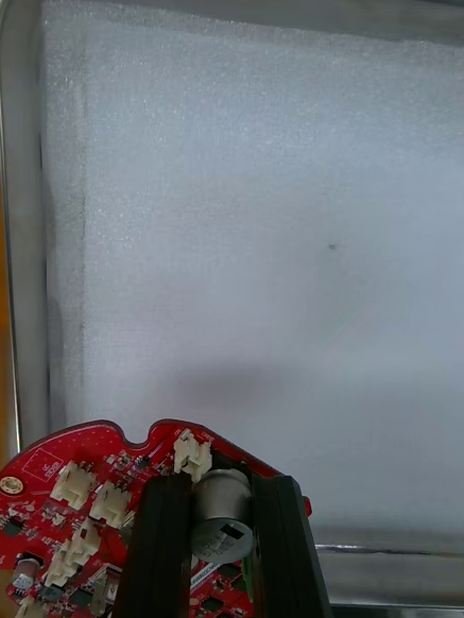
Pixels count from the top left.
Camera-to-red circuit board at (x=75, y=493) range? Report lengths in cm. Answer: 10.7
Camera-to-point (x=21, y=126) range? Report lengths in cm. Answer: 12.6
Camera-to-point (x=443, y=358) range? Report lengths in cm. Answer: 18.4
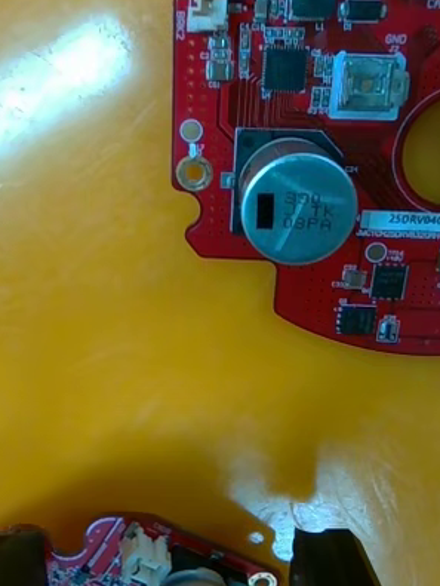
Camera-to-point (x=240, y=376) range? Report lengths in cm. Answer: 11.2
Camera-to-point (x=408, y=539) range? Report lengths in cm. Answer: 12.2
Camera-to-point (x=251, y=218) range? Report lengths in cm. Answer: 8.2
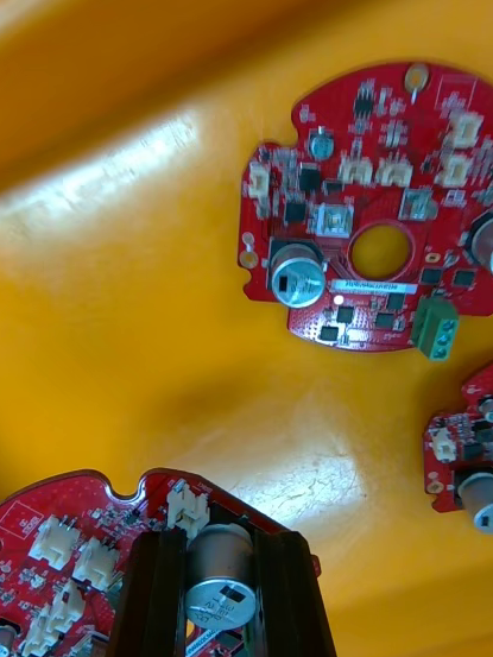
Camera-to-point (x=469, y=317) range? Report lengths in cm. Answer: 16.4
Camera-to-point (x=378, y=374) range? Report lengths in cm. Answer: 17.4
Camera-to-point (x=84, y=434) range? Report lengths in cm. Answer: 18.5
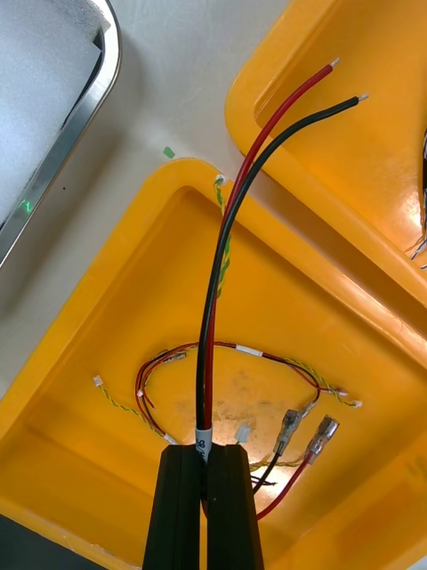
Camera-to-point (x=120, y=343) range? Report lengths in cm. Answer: 29.3
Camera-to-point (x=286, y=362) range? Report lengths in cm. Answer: 29.5
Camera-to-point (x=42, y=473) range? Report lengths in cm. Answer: 29.8
